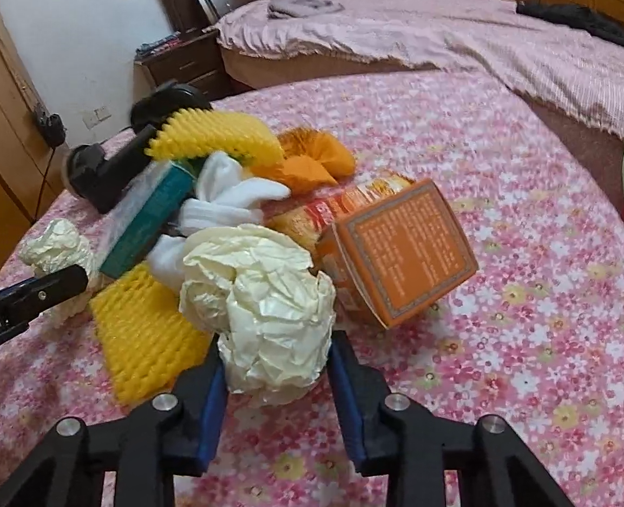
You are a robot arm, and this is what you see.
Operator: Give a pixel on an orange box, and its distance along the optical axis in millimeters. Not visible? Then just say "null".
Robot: 406,255, 120 mm
